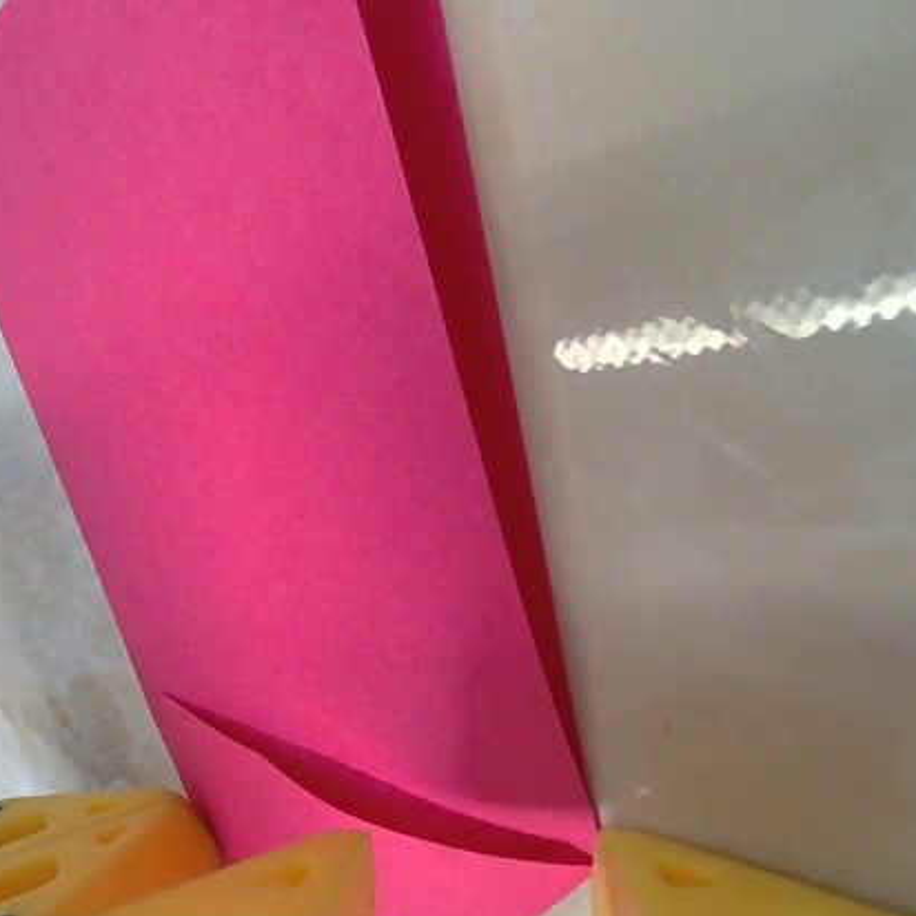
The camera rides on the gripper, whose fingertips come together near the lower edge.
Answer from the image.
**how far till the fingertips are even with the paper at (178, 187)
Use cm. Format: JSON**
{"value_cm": 3.8}

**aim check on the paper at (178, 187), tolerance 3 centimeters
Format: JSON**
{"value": false}

